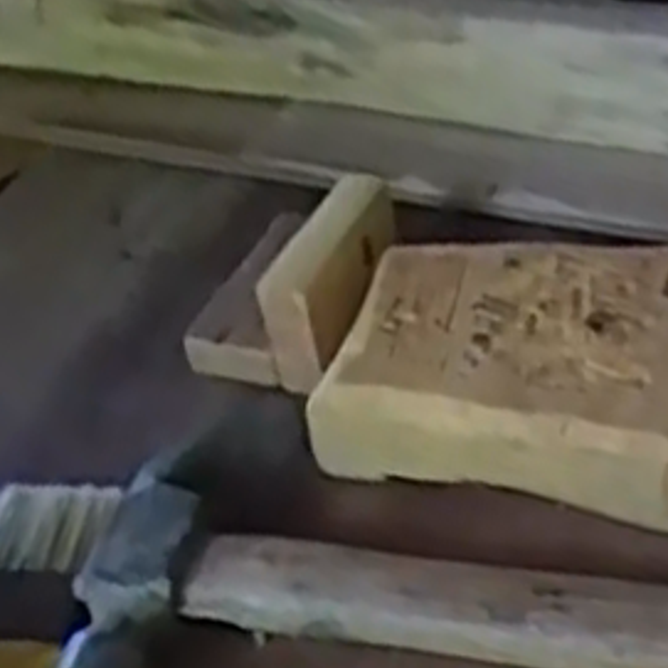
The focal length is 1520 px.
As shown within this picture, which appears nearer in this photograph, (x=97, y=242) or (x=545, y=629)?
(x=545, y=629)

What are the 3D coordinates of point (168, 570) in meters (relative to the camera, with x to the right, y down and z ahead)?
(-0.050, 0.072, 0.466)

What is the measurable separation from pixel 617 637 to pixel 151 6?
0.41m

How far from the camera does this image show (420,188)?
630 mm

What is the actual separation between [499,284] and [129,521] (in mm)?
148

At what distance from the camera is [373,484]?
1.679 ft

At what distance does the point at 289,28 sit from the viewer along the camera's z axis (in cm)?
68.4

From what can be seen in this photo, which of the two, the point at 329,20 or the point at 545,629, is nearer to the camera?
the point at 545,629

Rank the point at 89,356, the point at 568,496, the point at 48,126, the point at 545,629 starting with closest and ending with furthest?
the point at 545,629 → the point at 568,496 → the point at 89,356 → the point at 48,126

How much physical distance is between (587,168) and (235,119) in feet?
0.55

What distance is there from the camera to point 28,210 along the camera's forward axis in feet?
2.27

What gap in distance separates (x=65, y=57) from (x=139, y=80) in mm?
40

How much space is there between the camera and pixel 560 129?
2.071 feet

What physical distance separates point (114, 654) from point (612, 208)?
26.6cm

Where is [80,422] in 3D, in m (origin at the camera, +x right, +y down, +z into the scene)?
(-0.092, 0.032, 0.565)

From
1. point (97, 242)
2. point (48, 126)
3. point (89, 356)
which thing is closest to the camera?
point (89, 356)

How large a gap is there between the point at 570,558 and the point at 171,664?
0.13m

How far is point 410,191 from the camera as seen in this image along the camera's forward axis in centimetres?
63.2

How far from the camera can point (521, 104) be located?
63.5 cm

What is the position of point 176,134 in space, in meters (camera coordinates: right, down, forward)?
(-0.071, -0.091, 0.704)

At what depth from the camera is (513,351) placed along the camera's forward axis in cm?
49.6

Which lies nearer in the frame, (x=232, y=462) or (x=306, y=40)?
(x=232, y=462)

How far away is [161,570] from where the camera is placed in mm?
466
